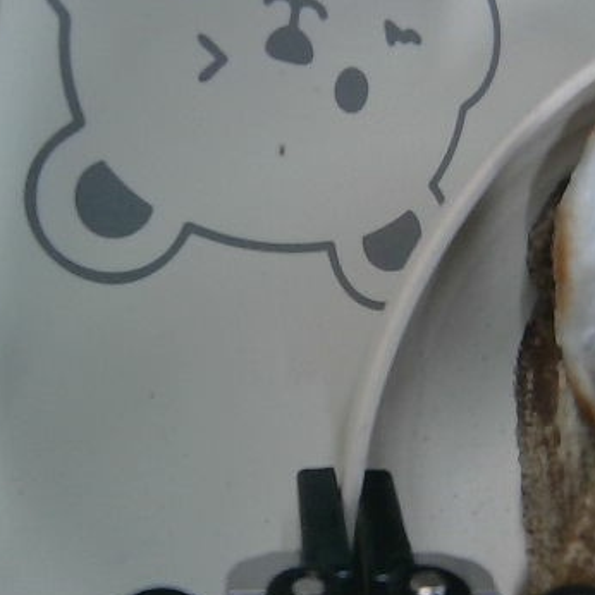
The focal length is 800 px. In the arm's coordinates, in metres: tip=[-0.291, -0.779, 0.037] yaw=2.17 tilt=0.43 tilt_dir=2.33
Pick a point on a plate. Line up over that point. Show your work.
Plate: at (434, 422)
Going straight down, the gripper lands at: (269, 467)
Gap right in the image: about 0.038 m
Gap up in the image: about 0.011 m
Image right, in the arm's axes = (cos(yaw), sin(yaw)) = (cos(2.17), sin(2.17)) = (-0.564, 0.826)
Image up, in the arm's axes = (-sin(yaw), cos(yaw)) = (-0.826, -0.564)
Move = gap right * image right + gap up * image up = 0.038 * (-0.564, 0.826) + 0.011 * (-0.826, -0.564) = (-0.031, 0.025) m
Goal = tip + move = (-0.291, -0.779) + (-0.031, 0.025) = (-0.322, -0.754) m
Distance to move = sqrt((-0.031)^2 + 0.025^2) = 0.040 m
Lined up before moving (within 0.02 m)? 0.040 >= 0.02, so no
